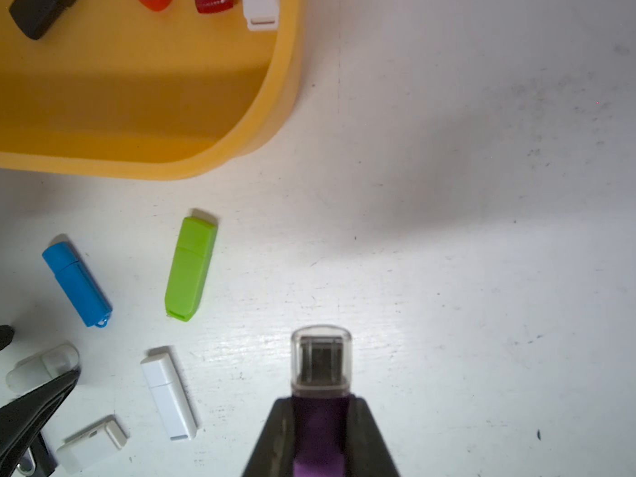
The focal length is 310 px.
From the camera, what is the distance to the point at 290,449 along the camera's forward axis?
0.258 feet

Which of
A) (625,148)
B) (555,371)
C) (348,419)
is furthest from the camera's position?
(555,371)

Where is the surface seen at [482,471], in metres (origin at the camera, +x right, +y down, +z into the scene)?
(0.097, 0.129, 0.183)

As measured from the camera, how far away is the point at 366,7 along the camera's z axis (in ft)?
0.479

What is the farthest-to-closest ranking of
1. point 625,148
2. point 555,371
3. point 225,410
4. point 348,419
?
point 225,410, point 555,371, point 625,148, point 348,419

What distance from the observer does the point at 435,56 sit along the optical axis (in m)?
0.147

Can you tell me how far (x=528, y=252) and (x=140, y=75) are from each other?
8.64 inches

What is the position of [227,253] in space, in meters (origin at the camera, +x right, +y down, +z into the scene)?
(-0.052, 0.008, 0.174)

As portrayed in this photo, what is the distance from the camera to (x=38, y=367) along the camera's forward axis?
0.677ft

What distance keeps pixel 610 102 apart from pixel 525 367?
0.128 m

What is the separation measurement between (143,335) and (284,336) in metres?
0.093

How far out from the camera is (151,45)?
0.516ft

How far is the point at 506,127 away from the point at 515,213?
0.039m

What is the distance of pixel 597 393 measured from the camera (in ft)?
0.551

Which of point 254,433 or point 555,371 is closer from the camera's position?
point 555,371

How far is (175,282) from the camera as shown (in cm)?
17.2

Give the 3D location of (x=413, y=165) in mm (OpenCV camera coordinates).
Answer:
(48, -35, 157)

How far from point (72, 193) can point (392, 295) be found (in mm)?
199

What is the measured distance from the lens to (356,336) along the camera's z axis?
0.576 feet

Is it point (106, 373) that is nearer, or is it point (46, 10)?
point (46, 10)

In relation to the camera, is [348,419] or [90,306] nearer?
[348,419]

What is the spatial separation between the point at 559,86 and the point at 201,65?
0.565 ft

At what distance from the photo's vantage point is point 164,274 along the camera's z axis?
0.598 feet
